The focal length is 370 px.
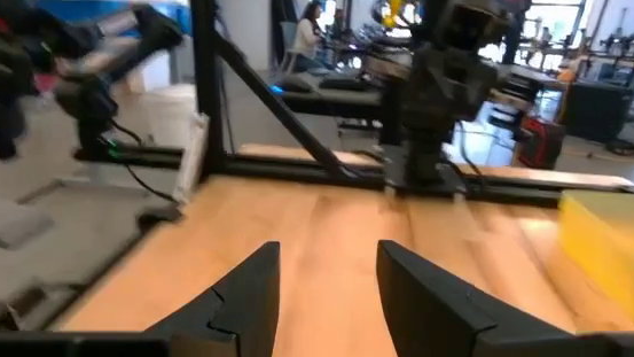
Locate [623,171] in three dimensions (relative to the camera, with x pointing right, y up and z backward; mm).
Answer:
(2443, 52, -3065)

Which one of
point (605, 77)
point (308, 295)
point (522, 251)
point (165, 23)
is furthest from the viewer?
point (605, 77)

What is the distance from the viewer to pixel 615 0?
162.70 inches

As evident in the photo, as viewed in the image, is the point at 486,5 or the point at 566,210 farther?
the point at 566,210

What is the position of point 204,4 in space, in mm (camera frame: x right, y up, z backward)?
(-170, 262, -554)

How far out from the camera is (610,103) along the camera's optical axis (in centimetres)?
373.9

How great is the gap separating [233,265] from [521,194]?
0.47m

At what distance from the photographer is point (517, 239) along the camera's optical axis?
50.3 cm

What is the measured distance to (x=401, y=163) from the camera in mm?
670

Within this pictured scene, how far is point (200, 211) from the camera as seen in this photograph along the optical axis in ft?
1.70

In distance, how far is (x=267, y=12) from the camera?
5067mm

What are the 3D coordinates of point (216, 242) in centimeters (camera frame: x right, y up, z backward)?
(-12.4, -7.9, -44.5)

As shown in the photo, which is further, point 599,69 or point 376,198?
point 599,69

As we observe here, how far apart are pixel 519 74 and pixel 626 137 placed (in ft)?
14.55

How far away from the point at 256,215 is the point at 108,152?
0.36 m

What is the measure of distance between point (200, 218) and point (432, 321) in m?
0.47

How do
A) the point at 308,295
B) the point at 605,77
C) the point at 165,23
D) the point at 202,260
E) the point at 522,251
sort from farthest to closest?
the point at 605,77, the point at 165,23, the point at 522,251, the point at 202,260, the point at 308,295

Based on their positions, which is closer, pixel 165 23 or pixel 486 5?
pixel 486 5

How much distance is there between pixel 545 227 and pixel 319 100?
2.216ft

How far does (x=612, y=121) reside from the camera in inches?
147.76

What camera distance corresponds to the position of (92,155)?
0.68 metres

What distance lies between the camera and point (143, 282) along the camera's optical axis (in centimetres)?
36.7

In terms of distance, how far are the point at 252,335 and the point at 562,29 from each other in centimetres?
537.7
